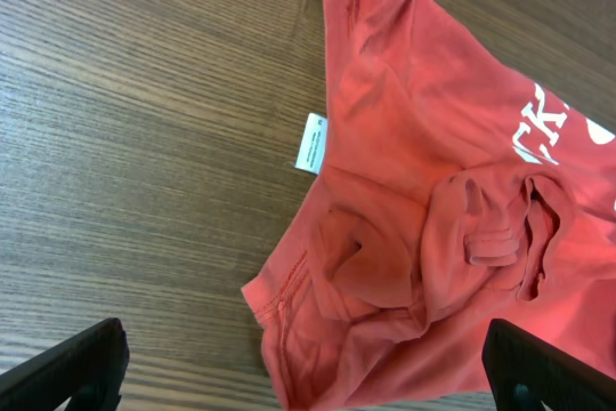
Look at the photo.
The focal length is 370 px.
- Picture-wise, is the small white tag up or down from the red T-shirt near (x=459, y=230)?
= up
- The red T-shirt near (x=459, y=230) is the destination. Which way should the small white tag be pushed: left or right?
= right
